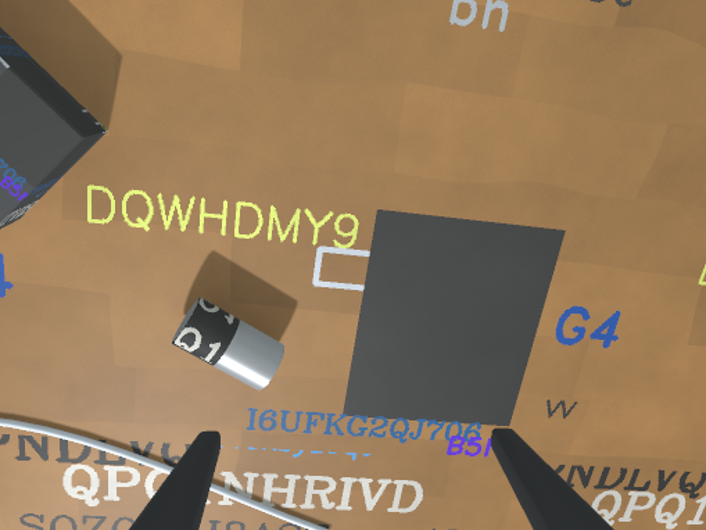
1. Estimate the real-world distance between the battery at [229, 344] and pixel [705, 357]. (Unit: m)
The distance is about 0.275 metres.
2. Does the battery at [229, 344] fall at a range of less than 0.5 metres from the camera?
yep
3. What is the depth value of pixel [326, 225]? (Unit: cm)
It's roughly 24.7 centimetres from the lens.
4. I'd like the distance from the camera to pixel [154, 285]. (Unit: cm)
That's 24.6 centimetres.
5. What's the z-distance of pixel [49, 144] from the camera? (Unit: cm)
The camera is 19.0 centimetres from pixel [49, 144].
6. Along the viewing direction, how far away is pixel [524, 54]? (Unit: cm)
Approximately 23.0 centimetres.
